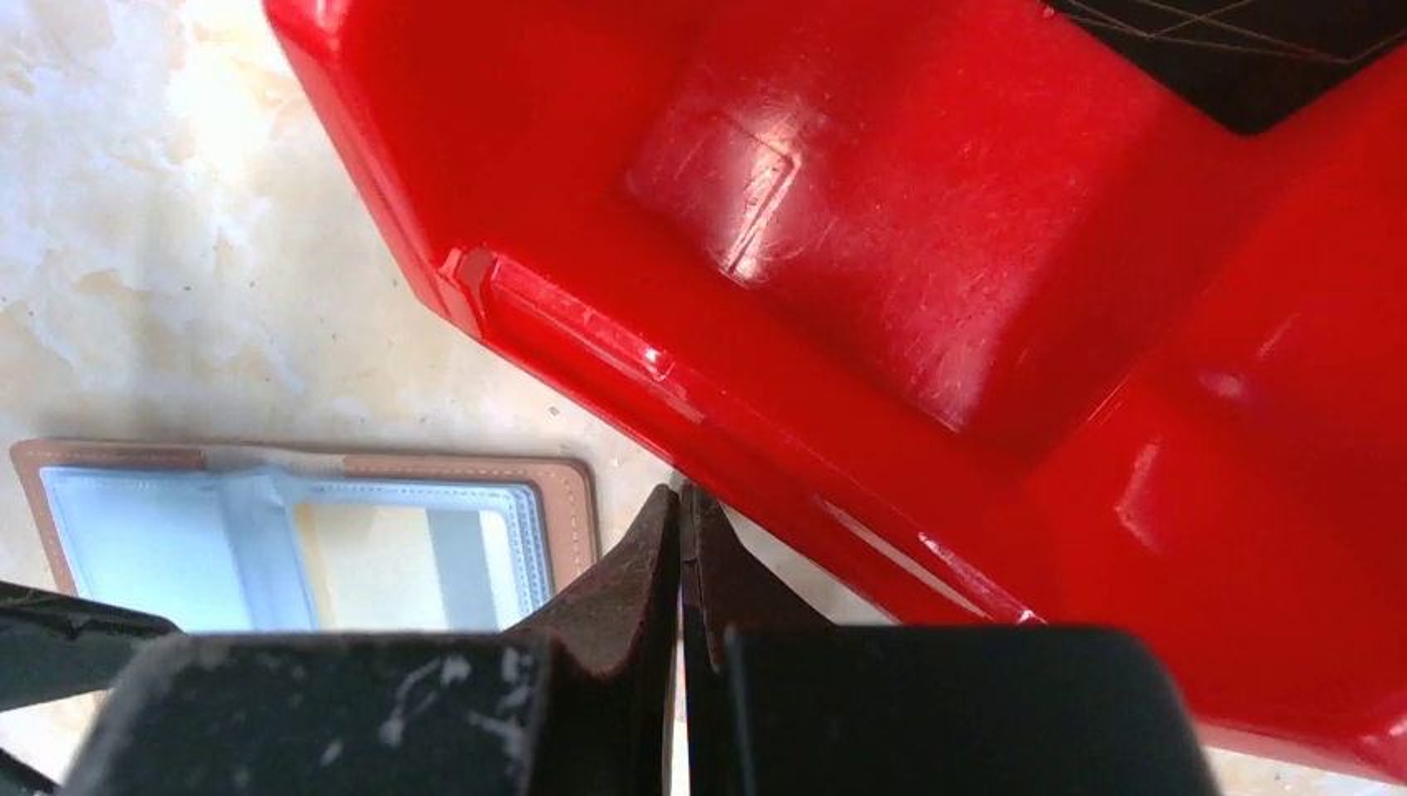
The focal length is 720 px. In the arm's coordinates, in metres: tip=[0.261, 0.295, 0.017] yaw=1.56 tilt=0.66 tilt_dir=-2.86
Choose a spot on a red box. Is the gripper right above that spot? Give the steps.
Red box: pixel (996, 249)
Going straight down, the gripper lands at: (686, 498)
Offset right in the picture ≈ 0.056 m
Offset up in the picture ≈ 0.052 m
Picture right, in the arm's axes = (cos(yaw), sin(yaw)) = (cos(1.56), sin(1.56)) = (0.011, 1.000)
Picture up, in the arm's axes = (-sin(yaw), cos(yaw)) = (-1.000, 0.011)
Move = offset right × picture right + offset up × picture up = 0.056 × (0.011, 1.000) + 0.052 × (-1.000, 0.011) = (-0.051, 0.057) m
Goal = tip + move = (0.261, 0.295) + (-0.051, 0.057) = (0.210, 0.352) m
Distance to move = √((-0.051)² + 0.057²) = 0.076 m
Lined up (within 0.02 m)? 0.076 ≥ 0.02, so no
